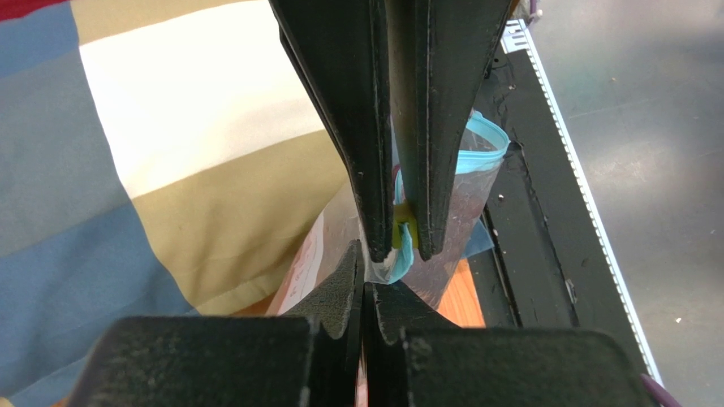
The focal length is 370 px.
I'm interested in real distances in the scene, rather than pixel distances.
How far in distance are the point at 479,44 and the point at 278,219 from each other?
0.859 ft

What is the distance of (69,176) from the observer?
0.864 feet

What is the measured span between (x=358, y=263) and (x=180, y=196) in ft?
0.723

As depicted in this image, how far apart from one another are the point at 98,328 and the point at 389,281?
309 millimetres

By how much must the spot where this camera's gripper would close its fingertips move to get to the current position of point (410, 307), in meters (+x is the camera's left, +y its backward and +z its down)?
(-0.011, 0.066, 0.004)

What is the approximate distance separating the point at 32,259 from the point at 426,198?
306mm

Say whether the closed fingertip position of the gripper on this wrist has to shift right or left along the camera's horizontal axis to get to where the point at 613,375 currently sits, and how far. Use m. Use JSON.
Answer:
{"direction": "right", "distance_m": 0.021}

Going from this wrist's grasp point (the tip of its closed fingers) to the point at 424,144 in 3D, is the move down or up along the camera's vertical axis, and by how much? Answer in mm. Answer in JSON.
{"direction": "up", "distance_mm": 33}

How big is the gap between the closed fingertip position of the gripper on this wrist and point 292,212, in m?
0.170

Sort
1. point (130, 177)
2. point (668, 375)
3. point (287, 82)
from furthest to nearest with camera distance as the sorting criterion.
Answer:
point (668, 375)
point (287, 82)
point (130, 177)

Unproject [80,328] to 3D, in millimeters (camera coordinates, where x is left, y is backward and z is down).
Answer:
(226, -287, 96)

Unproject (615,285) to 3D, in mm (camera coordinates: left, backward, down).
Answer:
(-280, -410, 89)

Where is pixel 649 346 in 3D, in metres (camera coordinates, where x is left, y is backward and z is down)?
(-0.308, -0.396, 0.152)

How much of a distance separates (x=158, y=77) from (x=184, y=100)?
1.12 inches

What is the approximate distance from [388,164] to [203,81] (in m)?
0.265

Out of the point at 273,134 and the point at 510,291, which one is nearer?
the point at 273,134

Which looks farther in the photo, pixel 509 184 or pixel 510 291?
pixel 509 184

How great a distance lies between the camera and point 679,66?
49.4 cm

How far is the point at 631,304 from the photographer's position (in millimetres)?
407

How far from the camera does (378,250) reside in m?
0.104

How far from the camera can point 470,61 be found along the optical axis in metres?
0.068

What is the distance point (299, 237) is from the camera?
319 mm

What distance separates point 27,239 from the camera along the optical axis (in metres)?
0.257

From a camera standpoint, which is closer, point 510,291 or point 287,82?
point 287,82

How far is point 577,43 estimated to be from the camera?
1.635 ft

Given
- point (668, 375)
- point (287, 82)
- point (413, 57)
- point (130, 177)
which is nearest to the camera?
point (413, 57)

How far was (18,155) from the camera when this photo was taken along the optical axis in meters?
0.260
